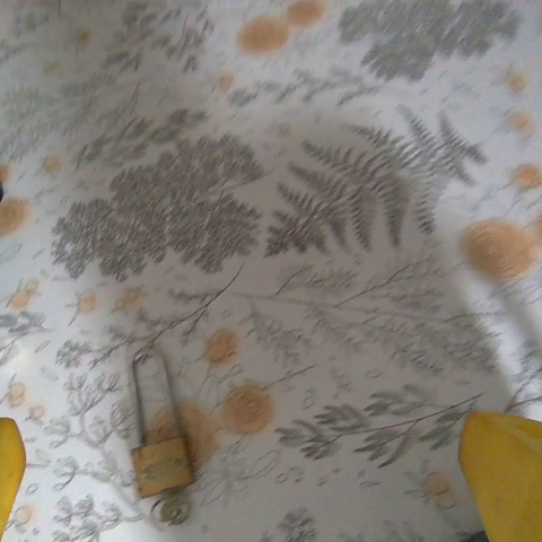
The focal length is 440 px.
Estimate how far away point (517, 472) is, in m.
0.08
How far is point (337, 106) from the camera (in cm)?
31.7
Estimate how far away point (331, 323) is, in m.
0.26
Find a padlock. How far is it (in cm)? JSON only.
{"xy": [163, 468], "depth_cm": 23.2}
